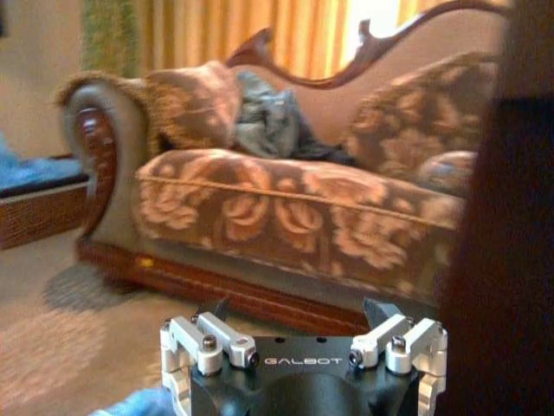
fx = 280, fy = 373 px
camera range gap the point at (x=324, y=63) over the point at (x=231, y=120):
3 ft
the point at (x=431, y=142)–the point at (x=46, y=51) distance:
9 ft
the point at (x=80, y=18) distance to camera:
8 ft
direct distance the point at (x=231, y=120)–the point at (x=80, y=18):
7 ft
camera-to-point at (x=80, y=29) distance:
8 ft
